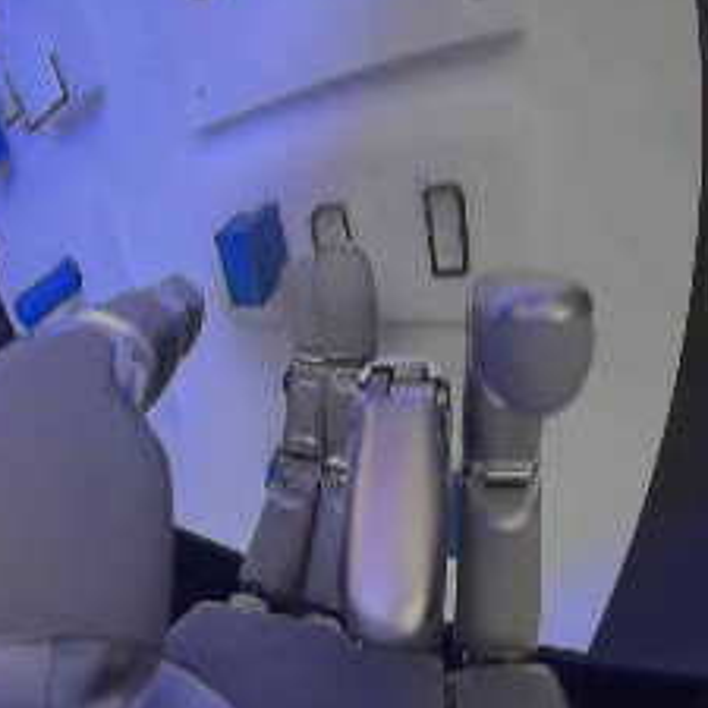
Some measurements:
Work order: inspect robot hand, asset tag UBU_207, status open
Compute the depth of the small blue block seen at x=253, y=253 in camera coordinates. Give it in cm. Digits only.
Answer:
12.0
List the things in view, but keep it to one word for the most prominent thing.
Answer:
Hand
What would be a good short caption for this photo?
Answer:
Robot hand over a white table
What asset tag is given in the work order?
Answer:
UBU_207
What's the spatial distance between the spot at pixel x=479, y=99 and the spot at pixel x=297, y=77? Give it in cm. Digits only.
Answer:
4.8
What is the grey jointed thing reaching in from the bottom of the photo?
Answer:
It is a robot hand with jointed fingers.
